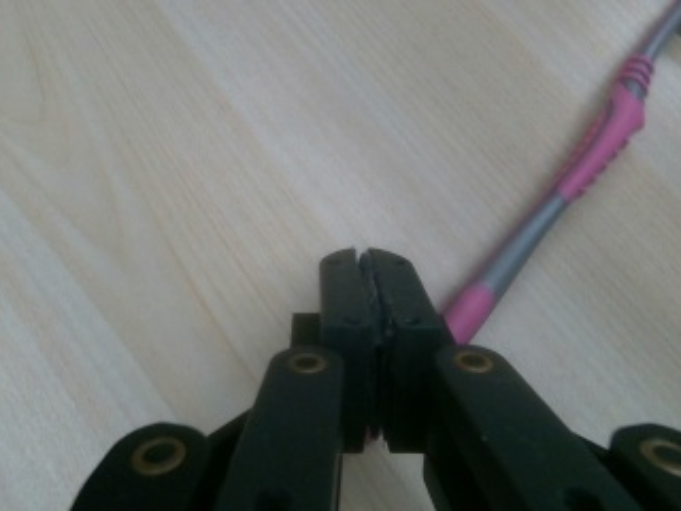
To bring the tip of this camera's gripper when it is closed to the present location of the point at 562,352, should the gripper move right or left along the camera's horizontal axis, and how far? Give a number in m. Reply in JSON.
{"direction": "right", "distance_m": 0.053}

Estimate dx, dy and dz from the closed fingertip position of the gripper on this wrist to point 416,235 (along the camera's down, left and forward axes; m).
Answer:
(-0.012, -0.017, 0.011)

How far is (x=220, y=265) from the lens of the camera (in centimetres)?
11.8

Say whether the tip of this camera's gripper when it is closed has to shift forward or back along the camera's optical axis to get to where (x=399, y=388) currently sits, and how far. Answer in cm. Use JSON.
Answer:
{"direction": "back", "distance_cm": 3.7}

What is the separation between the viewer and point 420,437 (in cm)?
7.7

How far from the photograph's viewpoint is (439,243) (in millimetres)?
124

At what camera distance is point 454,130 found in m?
0.13

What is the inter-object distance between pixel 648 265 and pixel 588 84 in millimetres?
55

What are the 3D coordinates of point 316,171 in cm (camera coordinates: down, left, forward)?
(-2.3, 0.7, 12.6)

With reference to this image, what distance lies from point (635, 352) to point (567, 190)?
45mm

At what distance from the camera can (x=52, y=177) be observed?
0.12m

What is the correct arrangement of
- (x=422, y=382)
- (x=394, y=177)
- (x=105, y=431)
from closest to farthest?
(x=422, y=382) → (x=105, y=431) → (x=394, y=177)

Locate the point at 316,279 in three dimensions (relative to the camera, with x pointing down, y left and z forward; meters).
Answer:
(0.006, 0.006, 0.119)

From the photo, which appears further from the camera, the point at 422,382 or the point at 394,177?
the point at 394,177

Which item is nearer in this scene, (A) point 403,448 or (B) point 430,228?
(A) point 403,448

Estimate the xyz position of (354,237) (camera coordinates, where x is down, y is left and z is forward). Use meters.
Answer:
(-0.005, -0.004, 0.123)

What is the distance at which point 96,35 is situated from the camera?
5.17 inches

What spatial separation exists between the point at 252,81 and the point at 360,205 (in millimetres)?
48

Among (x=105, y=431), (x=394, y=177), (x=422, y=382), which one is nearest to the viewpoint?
(x=422, y=382)

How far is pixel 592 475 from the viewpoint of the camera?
0.05 meters

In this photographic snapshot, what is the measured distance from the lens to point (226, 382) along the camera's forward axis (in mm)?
111

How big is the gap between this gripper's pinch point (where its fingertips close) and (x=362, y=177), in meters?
0.03

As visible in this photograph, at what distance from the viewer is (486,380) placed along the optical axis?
2.64 inches

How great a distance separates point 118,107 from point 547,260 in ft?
0.41

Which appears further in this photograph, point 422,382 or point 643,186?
point 643,186

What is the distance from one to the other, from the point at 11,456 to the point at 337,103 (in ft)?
0.40

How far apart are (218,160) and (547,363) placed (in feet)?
0.33
